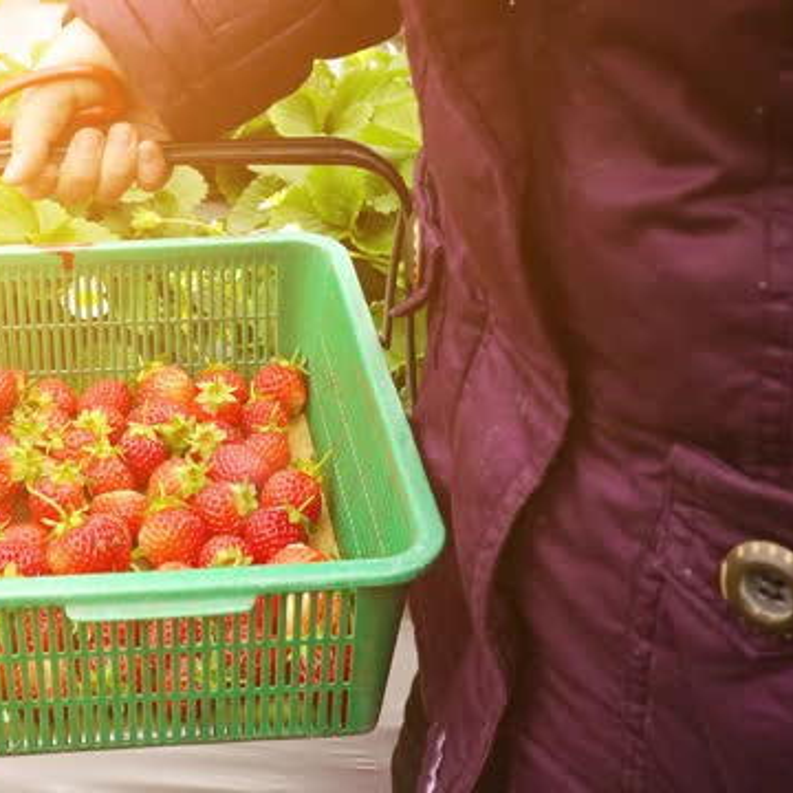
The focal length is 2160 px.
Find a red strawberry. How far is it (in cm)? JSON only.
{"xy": [91, 547], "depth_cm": 103.9}
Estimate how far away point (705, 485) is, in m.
0.76
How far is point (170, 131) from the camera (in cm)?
101.0
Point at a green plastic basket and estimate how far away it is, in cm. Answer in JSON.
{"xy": [153, 617], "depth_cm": 89.8}
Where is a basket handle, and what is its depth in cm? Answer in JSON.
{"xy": [175, 155], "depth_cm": 100.5}
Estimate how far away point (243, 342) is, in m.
1.22
